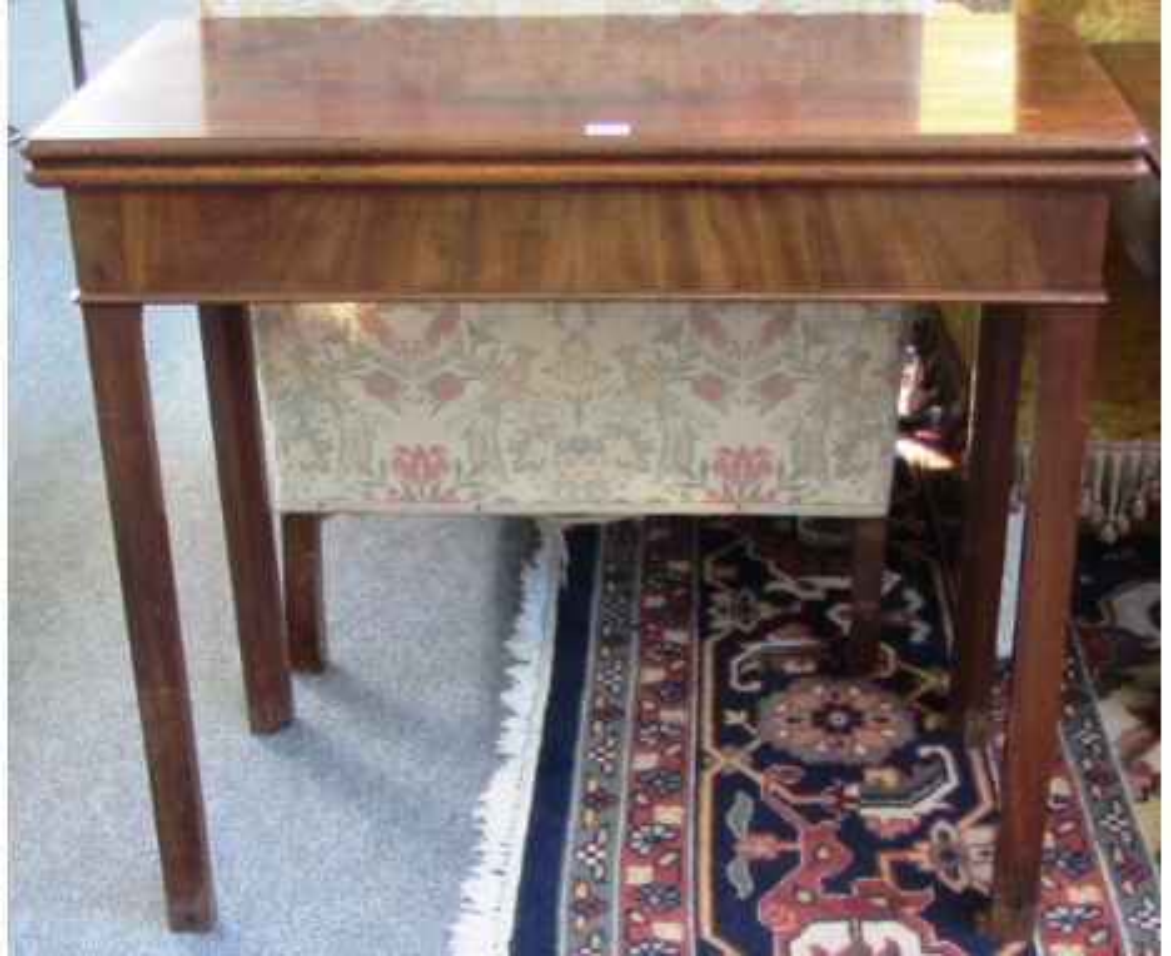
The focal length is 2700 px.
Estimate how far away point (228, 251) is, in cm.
214.8
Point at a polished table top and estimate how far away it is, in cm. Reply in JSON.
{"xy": [596, 93], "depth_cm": 220.6}
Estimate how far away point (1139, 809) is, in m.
2.60
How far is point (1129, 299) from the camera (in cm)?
278.3
